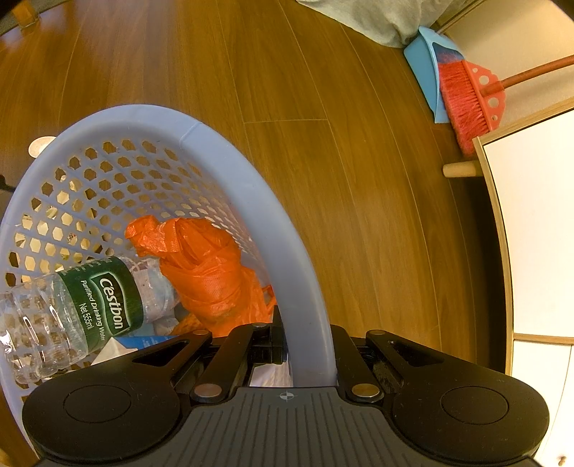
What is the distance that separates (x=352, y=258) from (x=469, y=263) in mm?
325

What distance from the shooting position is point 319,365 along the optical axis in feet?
0.228

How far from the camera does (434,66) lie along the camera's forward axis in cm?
42.0

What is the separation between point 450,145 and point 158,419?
0.674 meters

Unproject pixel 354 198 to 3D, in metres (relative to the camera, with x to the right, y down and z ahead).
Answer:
(0.108, -0.074, 0.383)

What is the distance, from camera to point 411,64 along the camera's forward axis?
0.475 m

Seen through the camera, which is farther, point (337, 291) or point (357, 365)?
point (337, 291)

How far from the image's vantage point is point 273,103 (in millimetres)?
346

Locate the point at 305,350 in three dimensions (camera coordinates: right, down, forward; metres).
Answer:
(0.007, 0.028, 0.071)

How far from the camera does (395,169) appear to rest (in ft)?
1.385

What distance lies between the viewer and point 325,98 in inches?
15.10

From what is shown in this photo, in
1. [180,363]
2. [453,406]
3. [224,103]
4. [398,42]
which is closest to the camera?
[453,406]

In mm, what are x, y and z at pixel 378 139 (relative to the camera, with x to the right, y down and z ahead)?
(167, -187, 414)

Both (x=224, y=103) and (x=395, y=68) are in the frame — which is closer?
(x=224, y=103)

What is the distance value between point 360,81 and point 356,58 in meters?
0.067

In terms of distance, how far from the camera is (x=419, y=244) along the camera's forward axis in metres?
0.426

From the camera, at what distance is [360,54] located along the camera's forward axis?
43.3cm

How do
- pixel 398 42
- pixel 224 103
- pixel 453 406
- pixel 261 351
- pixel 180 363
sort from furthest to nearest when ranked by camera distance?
pixel 398 42 > pixel 224 103 > pixel 261 351 > pixel 180 363 > pixel 453 406

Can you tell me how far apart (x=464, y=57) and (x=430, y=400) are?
843 millimetres

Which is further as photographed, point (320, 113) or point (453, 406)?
point (320, 113)

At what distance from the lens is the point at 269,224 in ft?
0.241

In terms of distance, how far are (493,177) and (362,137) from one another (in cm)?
25.9

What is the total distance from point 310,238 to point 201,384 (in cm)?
30.1
